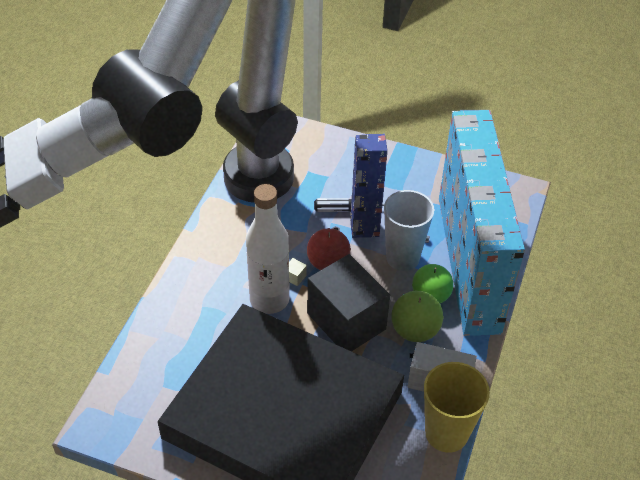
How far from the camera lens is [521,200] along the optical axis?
1.617 m

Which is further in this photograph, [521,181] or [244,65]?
[521,181]

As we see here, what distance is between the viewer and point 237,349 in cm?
136.1

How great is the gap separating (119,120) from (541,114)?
220.7cm

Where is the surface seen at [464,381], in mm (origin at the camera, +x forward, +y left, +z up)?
(1293, -190, -186)

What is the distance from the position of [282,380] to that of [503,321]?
13.17 inches

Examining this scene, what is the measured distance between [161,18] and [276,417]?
1.733 ft

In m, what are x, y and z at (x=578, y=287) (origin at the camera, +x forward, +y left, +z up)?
(2.660, -0.699, -0.128)

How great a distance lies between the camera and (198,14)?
3.733ft

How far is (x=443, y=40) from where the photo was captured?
10.963 feet

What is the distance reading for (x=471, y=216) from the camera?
135.3cm

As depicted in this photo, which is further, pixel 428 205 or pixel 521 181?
pixel 521 181

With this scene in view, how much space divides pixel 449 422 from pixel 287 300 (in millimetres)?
340

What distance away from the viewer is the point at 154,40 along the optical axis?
1.133 meters

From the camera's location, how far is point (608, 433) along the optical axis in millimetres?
2372

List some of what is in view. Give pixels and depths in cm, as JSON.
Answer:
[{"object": "bottle", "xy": [267, 254], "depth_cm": 135.5}, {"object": "screwdriver", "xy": [333, 205], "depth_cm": 157.9}]

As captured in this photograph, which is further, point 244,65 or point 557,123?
point 557,123

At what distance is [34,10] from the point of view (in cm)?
341.4
